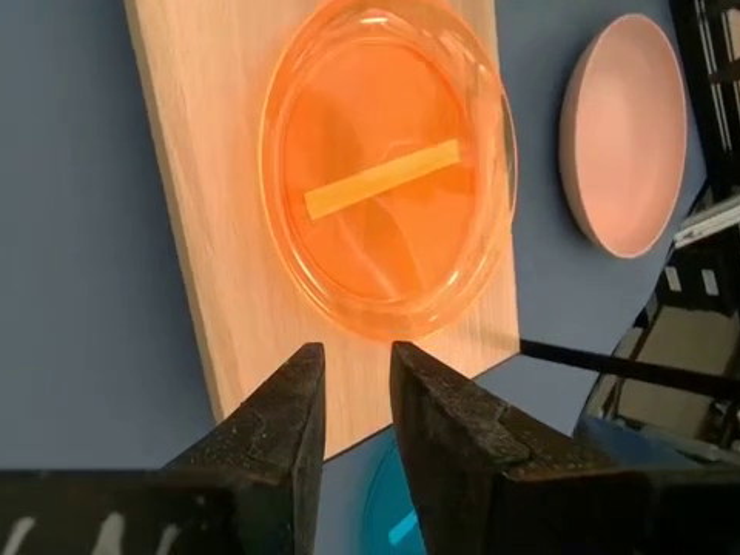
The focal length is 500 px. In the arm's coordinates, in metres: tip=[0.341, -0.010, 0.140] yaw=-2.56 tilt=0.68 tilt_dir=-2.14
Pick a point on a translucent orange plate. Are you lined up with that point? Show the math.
Translucent orange plate: pixel (353, 116)
Where the gripper would land if lowered vertically: (157, 305)
Offset right in the picture ≈ 0.076 m
Offset up in the picture ≈ 0.083 m
Picture right, in the arm's axes = (cos(yaw), sin(yaw)) = (cos(-2.56), sin(-2.56)) = (-0.836, -0.549)
Picture up, in the arm's axes = (-sin(yaw), cos(yaw)) = (0.549, -0.836)
Move = offset right × picture right + offset up × picture up = 0.076 × (-0.836, -0.549) + 0.083 × (0.549, -0.836) = (-0.018, -0.111) m
Target = tip + move = (0.341, -0.010) + (-0.018, -0.111) = (0.323, -0.121) m
Distance to move = √((-0.018)² + (-0.111)²) = 0.112 m
Lined up (within 0.02 m)? 0.112 ≥ 0.02, so no
